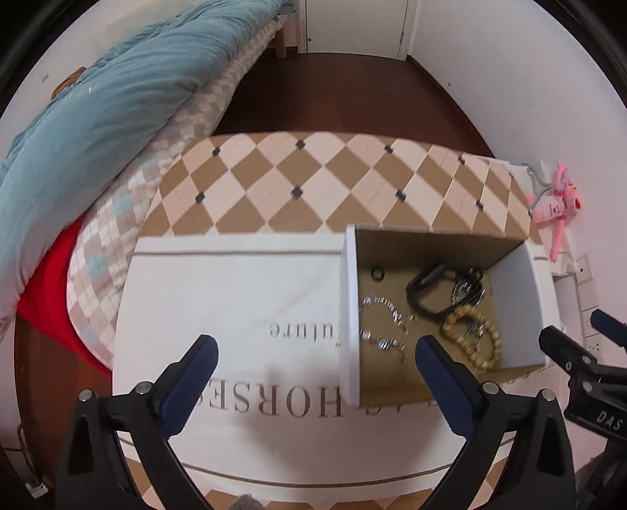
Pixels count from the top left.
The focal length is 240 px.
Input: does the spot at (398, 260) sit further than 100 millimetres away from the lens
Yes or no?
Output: Yes
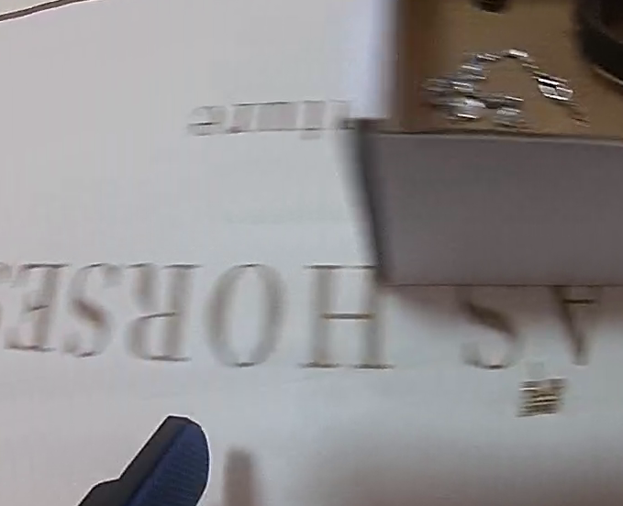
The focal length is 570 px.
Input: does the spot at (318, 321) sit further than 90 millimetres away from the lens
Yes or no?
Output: Yes
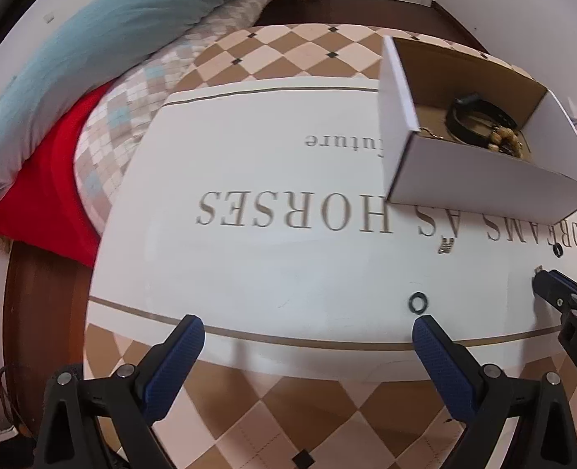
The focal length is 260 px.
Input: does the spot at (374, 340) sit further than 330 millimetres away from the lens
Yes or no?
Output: No
